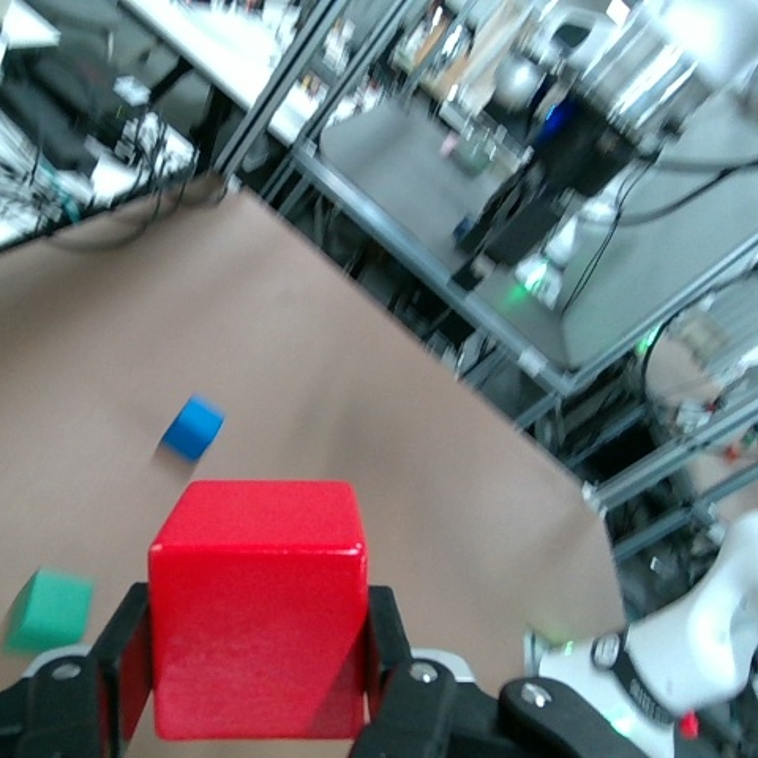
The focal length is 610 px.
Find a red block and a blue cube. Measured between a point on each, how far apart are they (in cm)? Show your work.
Red block: at (258, 607), depth ≈ 14.1 cm
Blue cube: at (193, 428), depth ≈ 72.8 cm
Offset across the image ≈ 11.6 cm
Depth offset = 72.8 - 14.1 = 58.7 cm
Straight-line distance = √(offset across the image² + depth offset²) = √(11.6² + 58.7²) = 59.8 cm
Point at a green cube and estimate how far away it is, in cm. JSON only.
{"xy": [51, 610], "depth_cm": 49.6}
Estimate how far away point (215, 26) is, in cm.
220.0
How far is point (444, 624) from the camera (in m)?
0.85
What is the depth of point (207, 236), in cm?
115.0
